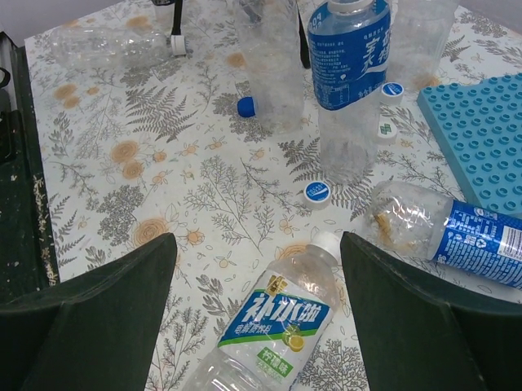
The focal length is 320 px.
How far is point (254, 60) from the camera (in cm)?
34.0
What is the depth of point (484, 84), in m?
0.397
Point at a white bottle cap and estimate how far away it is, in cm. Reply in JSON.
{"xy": [318, 191], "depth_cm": 34.8}
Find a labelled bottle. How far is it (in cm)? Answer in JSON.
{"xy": [267, 342], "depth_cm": 22.7}
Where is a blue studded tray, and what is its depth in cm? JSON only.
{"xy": [475, 120], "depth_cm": 36.6}
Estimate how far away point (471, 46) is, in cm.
46.8
